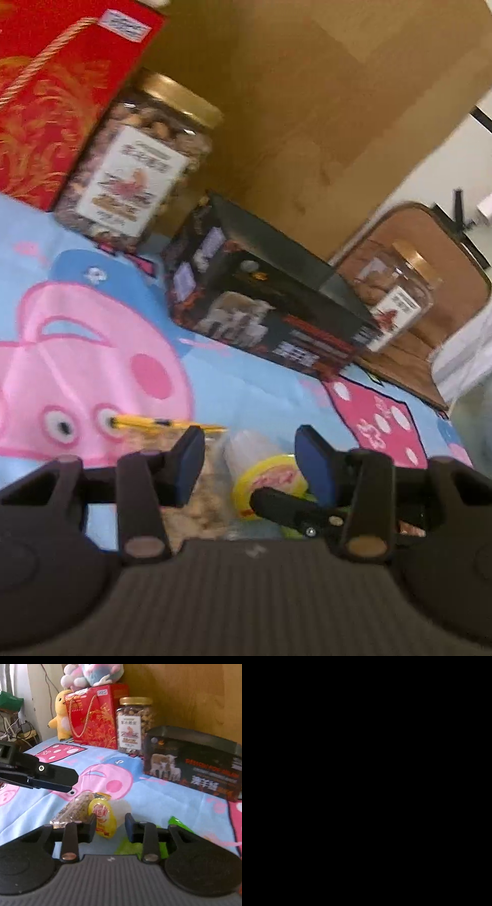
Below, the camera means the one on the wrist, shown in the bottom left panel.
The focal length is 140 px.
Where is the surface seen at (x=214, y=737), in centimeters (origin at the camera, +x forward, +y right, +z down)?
(25.2, 21.5, -10.6)

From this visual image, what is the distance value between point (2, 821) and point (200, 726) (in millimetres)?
530

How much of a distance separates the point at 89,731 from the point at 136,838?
15.84 inches

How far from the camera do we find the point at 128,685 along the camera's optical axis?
1.254 ft

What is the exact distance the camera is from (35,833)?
0.071 m

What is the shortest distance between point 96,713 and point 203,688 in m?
0.321

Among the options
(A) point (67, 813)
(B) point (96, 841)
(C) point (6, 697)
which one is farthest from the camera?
(C) point (6, 697)

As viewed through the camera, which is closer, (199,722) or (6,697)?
(199,722)

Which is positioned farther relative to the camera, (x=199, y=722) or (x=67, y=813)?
(x=199, y=722)

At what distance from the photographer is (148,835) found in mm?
77

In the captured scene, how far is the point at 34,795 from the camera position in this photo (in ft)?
0.770

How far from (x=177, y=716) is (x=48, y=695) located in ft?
2.226

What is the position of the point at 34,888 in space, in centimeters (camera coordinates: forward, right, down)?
(3.2, -2.9, 3.7)

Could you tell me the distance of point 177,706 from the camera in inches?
13.38

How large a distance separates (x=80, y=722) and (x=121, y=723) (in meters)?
0.166

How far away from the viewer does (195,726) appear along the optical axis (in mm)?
344

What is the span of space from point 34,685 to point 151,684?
0.610 m

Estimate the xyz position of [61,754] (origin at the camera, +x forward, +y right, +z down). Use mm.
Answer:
(402, -186, -97)

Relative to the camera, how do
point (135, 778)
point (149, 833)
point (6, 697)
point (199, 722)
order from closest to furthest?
1. point (149, 833)
2. point (135, 778)
3. point (199, 722)
4. point (6, 697)

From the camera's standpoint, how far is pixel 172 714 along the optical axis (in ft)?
1.199

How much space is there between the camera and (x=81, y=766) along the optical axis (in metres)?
0.319

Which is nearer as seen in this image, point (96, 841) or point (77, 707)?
point (96, 841)

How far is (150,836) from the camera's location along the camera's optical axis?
7.6 centimetres
